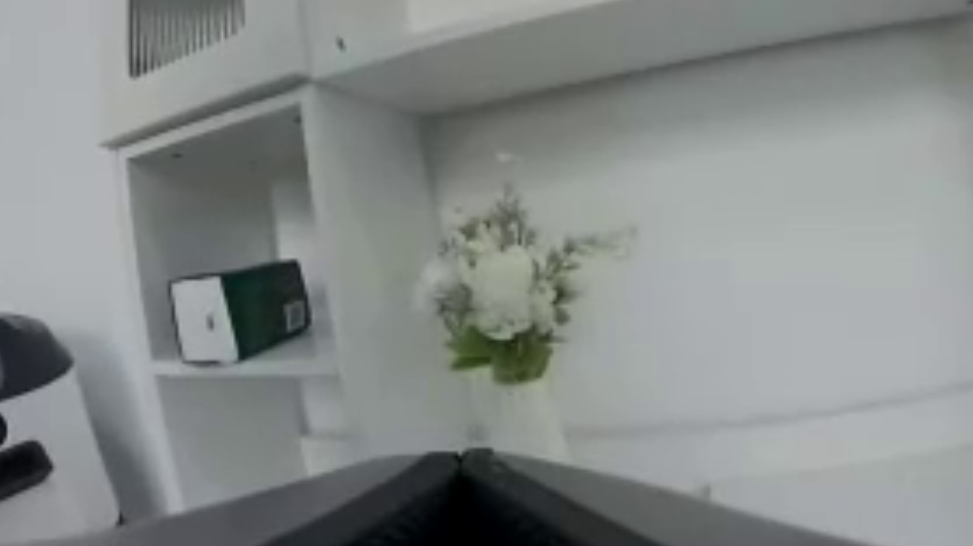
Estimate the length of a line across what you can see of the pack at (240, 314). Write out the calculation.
Physical span ≈ 8.5 cm
Endpoints: (232, 271), (249, 357)
Span in pixels = √((249 - 232)² + (357 - 271)²) = 88 px
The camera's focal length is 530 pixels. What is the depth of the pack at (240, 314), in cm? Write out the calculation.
Depth = focal length · physical span / span in pixels = 530 · 8.5 / 88 = 51.2 cm
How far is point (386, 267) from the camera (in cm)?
52.2
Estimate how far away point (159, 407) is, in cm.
51.4
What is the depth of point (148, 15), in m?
0.509
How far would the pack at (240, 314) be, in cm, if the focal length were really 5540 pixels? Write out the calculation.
Depth = focal length · physical span / span in pixels = 5540 · 8.5 / 88 = 535.1 cm
